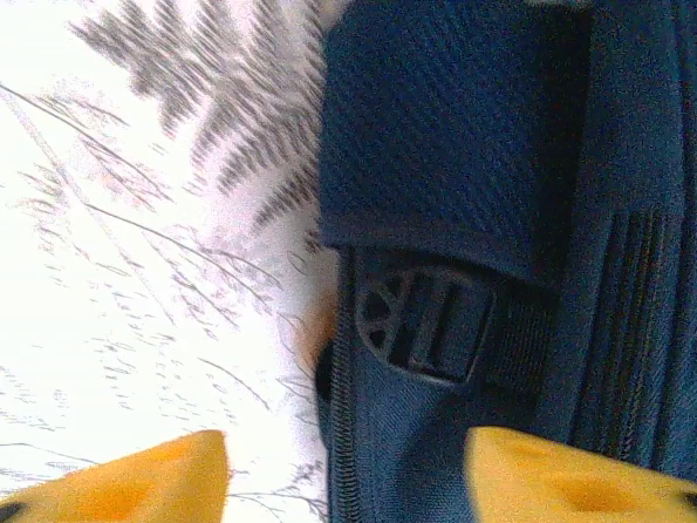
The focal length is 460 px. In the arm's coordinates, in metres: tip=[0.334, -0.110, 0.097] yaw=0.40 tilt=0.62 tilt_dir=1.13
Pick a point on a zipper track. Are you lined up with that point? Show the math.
Zipper track: at (343, 415)
Spot straight below the gripper: (241, 367)
Gap right in the image ≈ 0.015 m
Gap up in the image ≈ -0.005 m
Image right, in the arm's axes = (cos(yaw), sin(yaw)) = (cos(0.40), sin(0.40)) = (0.921, 0.389)
Image up, in the arm's axes = (-sin(yaw), cos(yaw)) = (-0.389, 0.921)
Move = gap right · image right + gap up · image up = 0.015 · (0.921, 0.389) + (-0.005) · (-0.389, 0.921) = (0.016, 0.001) m
Target = tip + move = (0.334, -0.110) + (0.016, 0.001) = (0.350, -0.109) m
Length of the move = √(0.016² + 0.001²) = 0.016 m
Lined up (within 0.02 m)? 0.016 < 0.02, so yes
